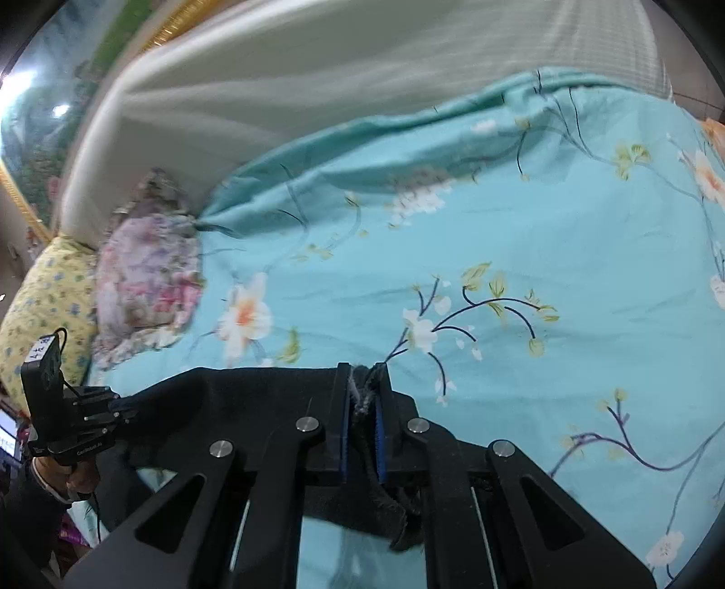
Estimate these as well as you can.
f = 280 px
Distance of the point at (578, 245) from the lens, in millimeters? Approximately 143 mm
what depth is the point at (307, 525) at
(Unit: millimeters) Approximately 131 mm
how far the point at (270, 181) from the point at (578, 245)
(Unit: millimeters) Approximately 367 mm
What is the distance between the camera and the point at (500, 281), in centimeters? Approximately 15.7 cm
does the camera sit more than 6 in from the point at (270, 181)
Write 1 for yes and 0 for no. 1
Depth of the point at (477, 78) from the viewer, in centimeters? Approximately 23.1 cm
